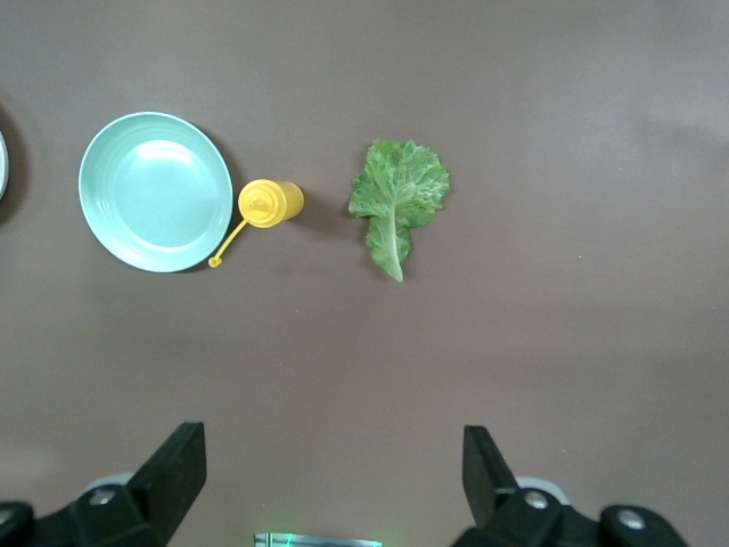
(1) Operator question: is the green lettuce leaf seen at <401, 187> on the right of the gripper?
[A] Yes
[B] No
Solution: [A] Yes
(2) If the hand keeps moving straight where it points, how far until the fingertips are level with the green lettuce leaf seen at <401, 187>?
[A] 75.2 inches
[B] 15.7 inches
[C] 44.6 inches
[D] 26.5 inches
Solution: [B] 15.7 inches
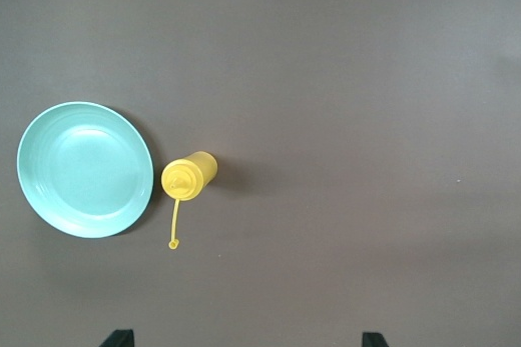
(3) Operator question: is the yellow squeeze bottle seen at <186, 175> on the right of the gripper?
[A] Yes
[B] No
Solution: [B] No
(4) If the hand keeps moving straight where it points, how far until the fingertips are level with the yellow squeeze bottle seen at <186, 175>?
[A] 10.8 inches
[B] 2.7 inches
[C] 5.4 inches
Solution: [A] 10.8 inches
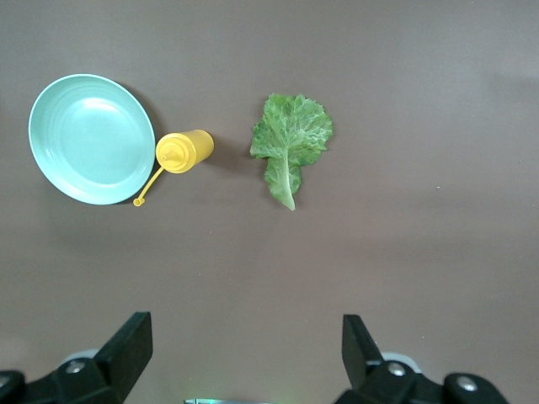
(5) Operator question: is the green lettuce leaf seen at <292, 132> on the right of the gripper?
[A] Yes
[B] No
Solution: [A] Yes
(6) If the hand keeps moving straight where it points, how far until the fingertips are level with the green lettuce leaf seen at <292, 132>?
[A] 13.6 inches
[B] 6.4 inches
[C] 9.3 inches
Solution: [A] 13.6 inches
